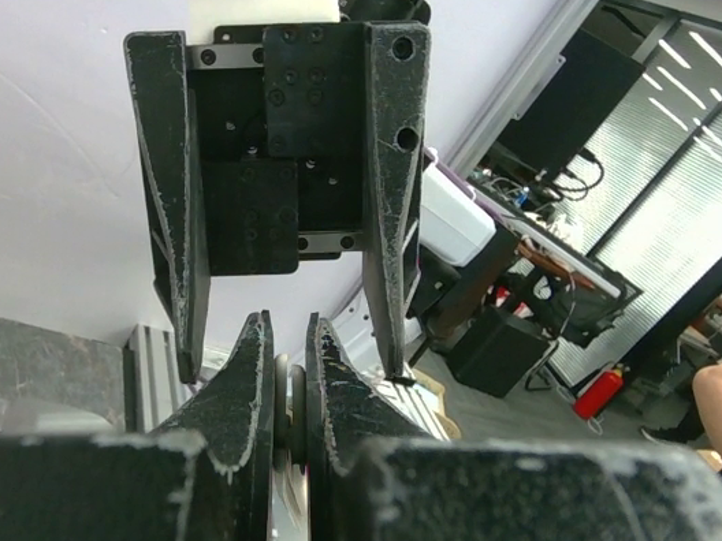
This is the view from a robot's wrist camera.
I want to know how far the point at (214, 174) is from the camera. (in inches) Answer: 9.1
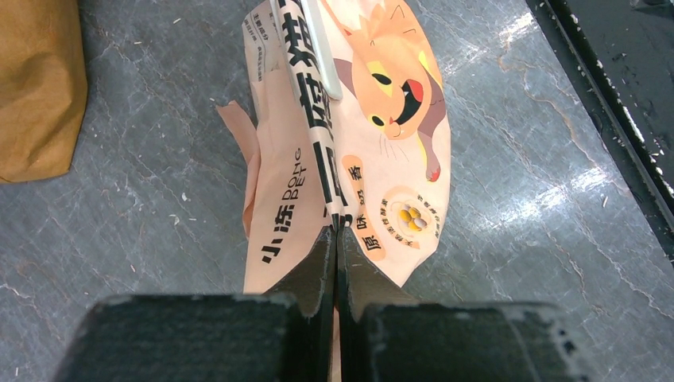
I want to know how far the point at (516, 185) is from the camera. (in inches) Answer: 11.3
